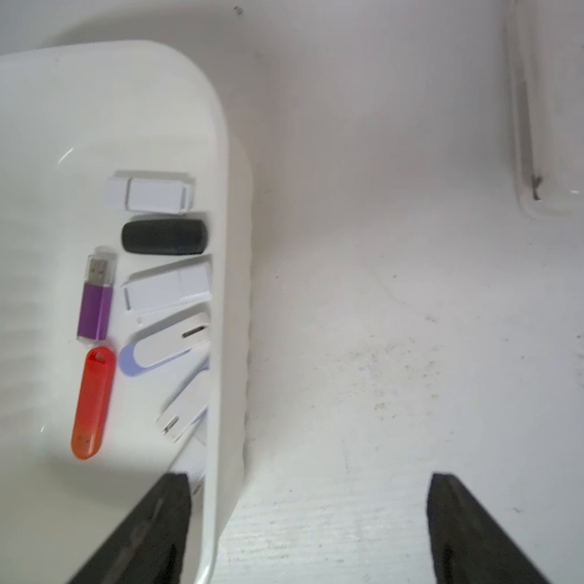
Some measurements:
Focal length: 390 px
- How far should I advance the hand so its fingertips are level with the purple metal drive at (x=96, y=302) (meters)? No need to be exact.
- About 0.14 meters along the axis.
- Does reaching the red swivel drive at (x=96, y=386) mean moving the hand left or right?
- left
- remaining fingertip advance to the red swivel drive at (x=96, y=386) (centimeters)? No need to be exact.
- The red swivel drive at (x=96, y=386) is 12 centimeters ahead.
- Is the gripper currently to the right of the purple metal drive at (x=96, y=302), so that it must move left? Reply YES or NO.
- YES
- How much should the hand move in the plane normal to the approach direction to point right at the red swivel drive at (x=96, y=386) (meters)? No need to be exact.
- To line the gripper up with the red swivel drive at (x=96, y=386) in its own frame, it should move 0.12 meters to the left and 0.07 meters down.
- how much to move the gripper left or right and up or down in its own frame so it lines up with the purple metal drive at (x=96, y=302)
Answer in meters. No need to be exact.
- The sideways and vertical offset from the gripper's axis to the purple metal drive at (x=96, y=302) is 0.12 meters to the left and 0.03 meters down.
